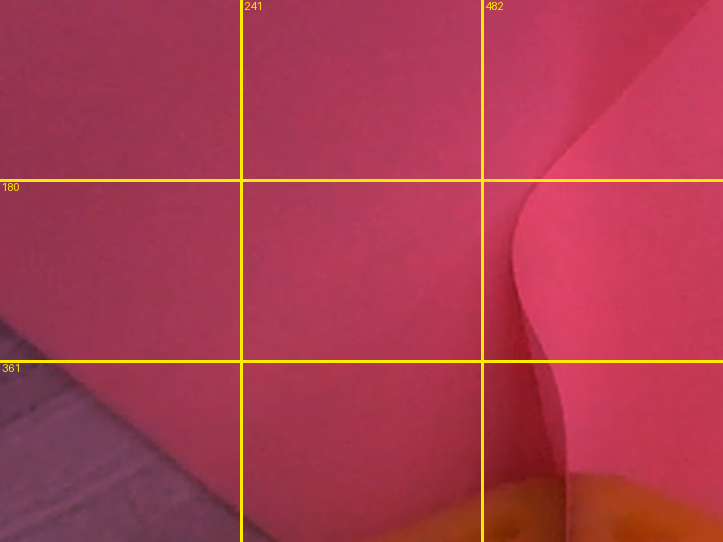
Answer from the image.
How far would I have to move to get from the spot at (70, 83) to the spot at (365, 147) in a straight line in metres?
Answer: 0.02m.
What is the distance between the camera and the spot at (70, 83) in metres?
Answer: 0.08m.
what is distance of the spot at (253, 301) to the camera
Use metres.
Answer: 0.09m.
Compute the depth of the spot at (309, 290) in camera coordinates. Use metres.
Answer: 0.09m.
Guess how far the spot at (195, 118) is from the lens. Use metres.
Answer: 0.08m.
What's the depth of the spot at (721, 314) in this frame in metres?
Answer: 0.10m.
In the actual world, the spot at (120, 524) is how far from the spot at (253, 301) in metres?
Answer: 0.02m.
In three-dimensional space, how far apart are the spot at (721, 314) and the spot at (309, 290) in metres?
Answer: 0.04m.
